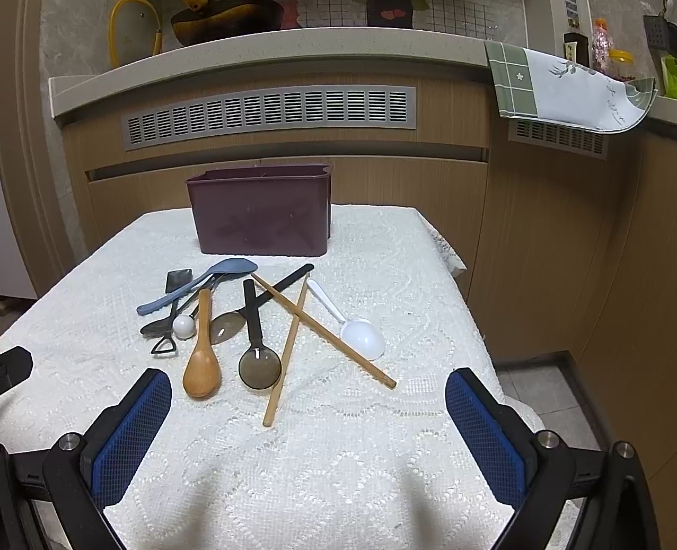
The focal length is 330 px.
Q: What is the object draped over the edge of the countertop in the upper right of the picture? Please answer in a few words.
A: A green and white cloth
Q: What depth does the camera see the bin @ (260, 219) at (inches)? Digits only.
A: 15.5
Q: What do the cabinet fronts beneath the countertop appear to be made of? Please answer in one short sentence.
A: The cabinet fronts appear to be made of wood or a wood-look material.
Q: The tablecloth @ (310, 471) and point (130, 100): which one is nearer to the camera?
A: tablecloth @ (310, 471)
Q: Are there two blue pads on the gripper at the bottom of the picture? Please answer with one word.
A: Yes
Q: which of point (381, 0) and point (174, 444) does the camera see from farther away
A: point (381, 0)
